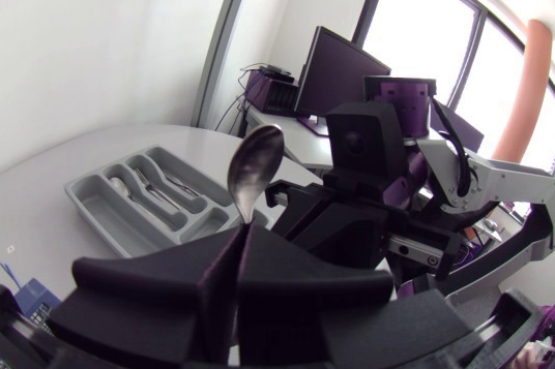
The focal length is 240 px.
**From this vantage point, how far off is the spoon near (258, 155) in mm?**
121

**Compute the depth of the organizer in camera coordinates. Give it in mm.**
384

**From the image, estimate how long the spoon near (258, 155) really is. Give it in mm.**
45

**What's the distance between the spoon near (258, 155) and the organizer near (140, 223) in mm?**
355

